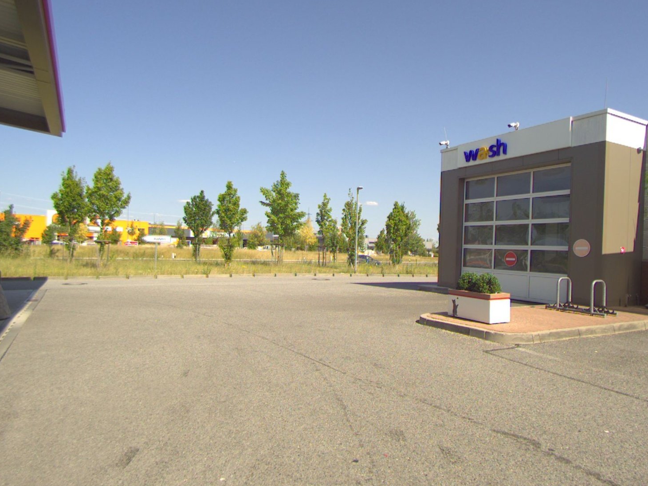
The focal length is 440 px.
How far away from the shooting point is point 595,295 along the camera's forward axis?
10.2m

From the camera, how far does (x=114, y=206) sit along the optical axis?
73.2 feet

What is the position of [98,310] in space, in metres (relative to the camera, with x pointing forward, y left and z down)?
(8.72, 4.58, 1.31)

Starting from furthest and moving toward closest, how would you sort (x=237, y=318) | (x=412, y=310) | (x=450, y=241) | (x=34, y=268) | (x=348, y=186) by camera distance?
(x=348, y=186) → (x=34, y=268) → (x=450, y=241) → (x=412, y=310) → (x=237, y=318)

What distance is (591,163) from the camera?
34.0 feet

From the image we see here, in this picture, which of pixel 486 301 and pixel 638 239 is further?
pixel 638 239

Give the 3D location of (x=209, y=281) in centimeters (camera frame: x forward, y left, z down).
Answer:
(1572, 416, 133)

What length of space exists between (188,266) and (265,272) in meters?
5.17

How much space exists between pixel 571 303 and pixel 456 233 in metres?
4.98

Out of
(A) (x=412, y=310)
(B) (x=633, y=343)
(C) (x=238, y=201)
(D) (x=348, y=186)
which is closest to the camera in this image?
(B) (x=633, y=343)

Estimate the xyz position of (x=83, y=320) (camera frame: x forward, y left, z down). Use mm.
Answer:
(7683, 4306, 1333)

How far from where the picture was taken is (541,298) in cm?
1161

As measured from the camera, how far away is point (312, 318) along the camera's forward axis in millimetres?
8344

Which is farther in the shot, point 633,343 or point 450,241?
point 450,241

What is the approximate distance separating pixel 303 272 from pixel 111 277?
8720 millimetres

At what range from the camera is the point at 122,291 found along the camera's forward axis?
12.2 meters

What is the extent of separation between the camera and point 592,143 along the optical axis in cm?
1037

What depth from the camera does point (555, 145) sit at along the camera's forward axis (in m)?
11.1

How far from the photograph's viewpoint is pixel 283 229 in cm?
3088

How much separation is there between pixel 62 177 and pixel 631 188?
28.0 m

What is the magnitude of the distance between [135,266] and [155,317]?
15.7 m

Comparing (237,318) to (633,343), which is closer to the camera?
(633,343)

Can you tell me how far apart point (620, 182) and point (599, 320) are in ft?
14.8
